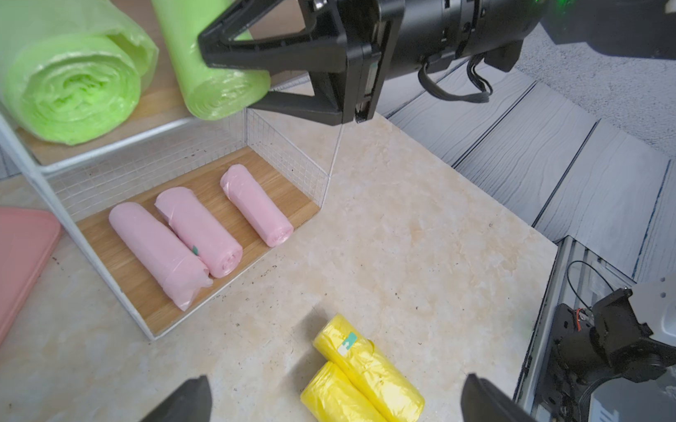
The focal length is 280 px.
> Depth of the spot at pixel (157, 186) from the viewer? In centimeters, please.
It's 42 cm away.
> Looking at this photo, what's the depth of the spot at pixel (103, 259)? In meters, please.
About 0.33 m from the camera.
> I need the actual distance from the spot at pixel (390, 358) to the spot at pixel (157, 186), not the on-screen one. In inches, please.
The distance is about 16 in.
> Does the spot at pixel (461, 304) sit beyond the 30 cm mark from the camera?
yes
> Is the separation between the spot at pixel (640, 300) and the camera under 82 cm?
yes
